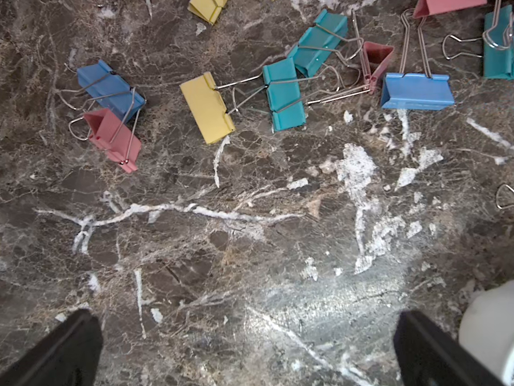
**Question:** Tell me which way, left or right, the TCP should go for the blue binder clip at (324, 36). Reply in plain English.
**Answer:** It's right for the blue binder clip at (324, 36).

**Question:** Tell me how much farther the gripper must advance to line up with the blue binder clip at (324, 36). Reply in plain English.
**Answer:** That'd be 20.3 centimetres.

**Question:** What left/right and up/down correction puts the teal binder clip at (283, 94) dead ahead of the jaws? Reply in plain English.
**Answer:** Approximately 3.0 centimetres to the right and 0.9 centimetres up.

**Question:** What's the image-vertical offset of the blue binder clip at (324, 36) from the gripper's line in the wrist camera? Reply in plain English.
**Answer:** Estimate: 5.0 centimetres up.

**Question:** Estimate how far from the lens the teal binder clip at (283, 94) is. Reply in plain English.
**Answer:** About 25.7 centimetres from the camera.

